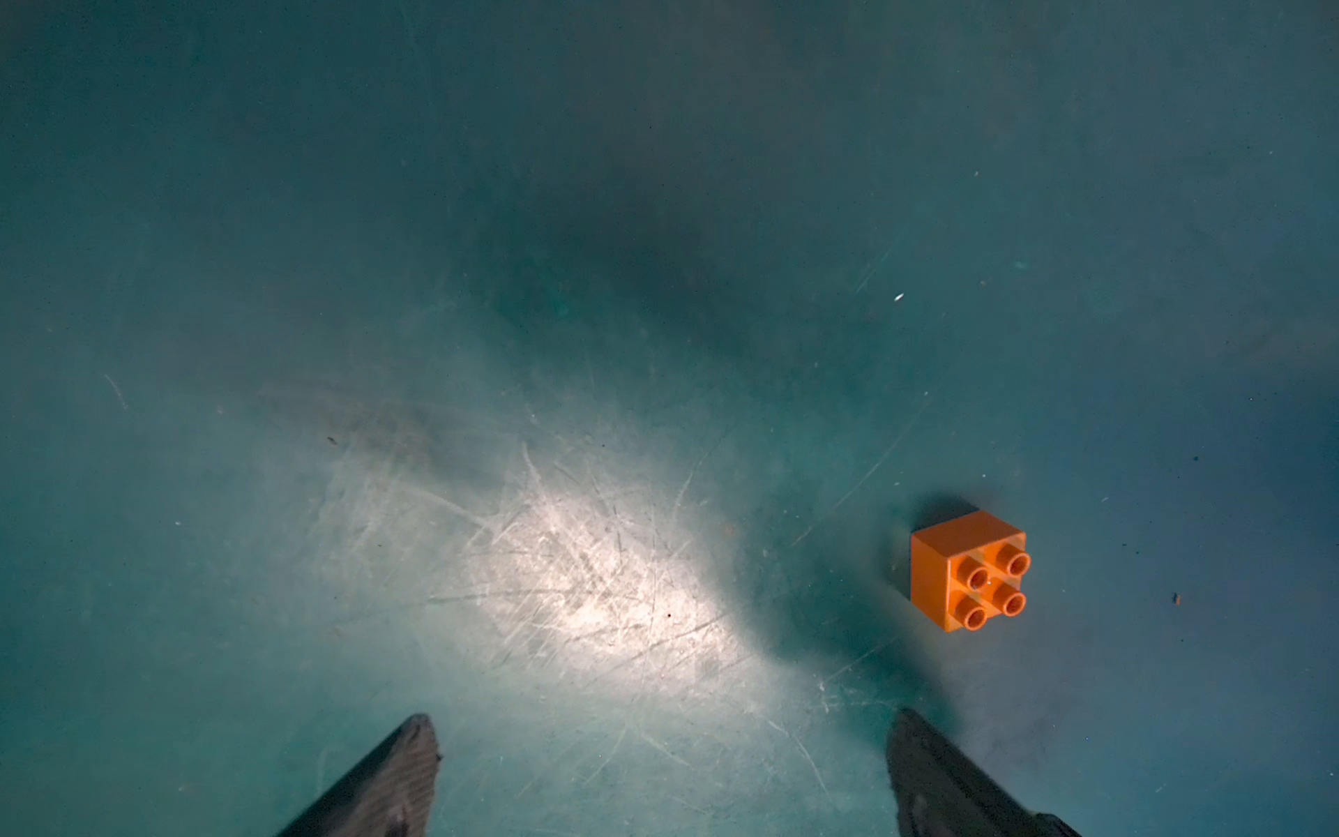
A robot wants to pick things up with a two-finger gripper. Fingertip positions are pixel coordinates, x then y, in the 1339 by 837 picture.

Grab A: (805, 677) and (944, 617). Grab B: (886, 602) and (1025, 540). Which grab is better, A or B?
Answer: B

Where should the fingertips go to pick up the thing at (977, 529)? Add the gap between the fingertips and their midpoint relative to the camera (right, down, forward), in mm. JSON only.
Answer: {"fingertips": [[886, 610], [1027, 530]], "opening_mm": 62, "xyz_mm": [114, 46, 181]}

